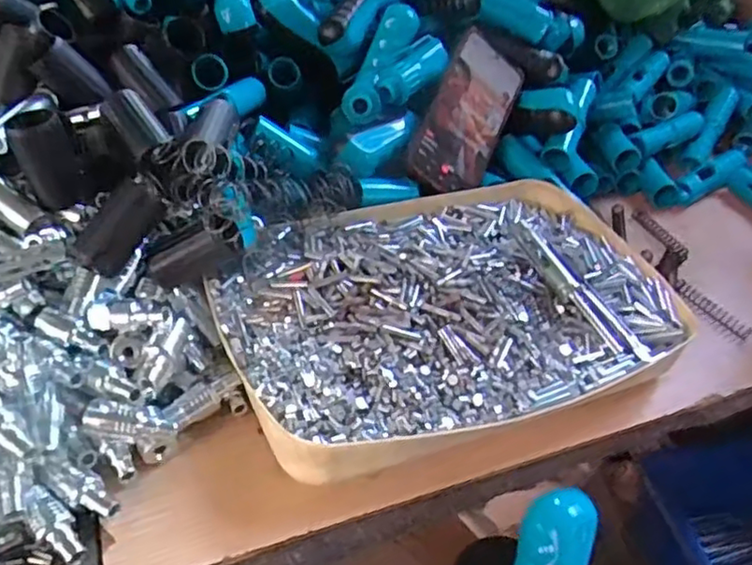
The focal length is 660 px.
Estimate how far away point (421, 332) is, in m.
0.47
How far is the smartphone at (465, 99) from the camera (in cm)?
60.7
